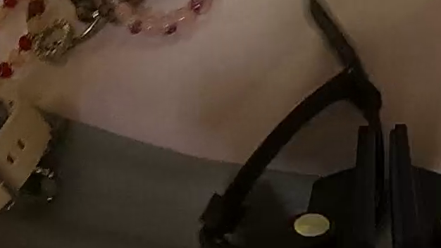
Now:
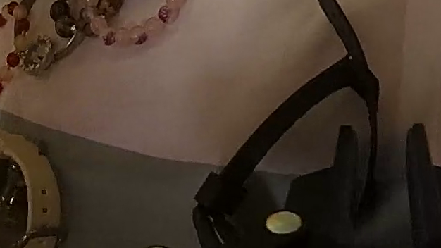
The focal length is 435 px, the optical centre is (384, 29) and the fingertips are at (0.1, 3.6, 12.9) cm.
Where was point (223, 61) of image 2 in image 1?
[253, 58]
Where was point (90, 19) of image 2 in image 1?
[114, 5]
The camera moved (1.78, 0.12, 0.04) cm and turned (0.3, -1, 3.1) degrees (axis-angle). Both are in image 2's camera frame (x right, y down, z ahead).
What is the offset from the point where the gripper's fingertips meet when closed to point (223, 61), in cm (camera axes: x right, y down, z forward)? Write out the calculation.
Same point in image 1: (253, 58)
Lens distortion: too large to triangulate
Depth ≈ 15.6 cm
Right of the camera ≈ -6.1 cm
Down from the camera ≈ 1.2 cm
From the fingertips = (right, down, depth) - fingertips = (-6.1, 1.2, 15.6) - (0.1, 3.6, 12.9) = (-6.2, -2.4, 2.7) cm
Would the fingertips close on that exact spot? no
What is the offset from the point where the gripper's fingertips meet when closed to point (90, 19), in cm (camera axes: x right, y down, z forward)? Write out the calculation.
Same point in image 1: (114, 5)
Lens distortion: too large to triangulate
Depth ≈ 16.1 cm
Right of the camera ≈ -13.0 cm
Down from the camera ≈ -0.5 cm
From the fingertips = (right, down, depth) - fingertips = (-13.0, -0.5, 16.1) - (0.1, 3.6, 12.9) = (-13.1, -4.1, 3.2) cm
Would the fingertips close on that exact spot? no
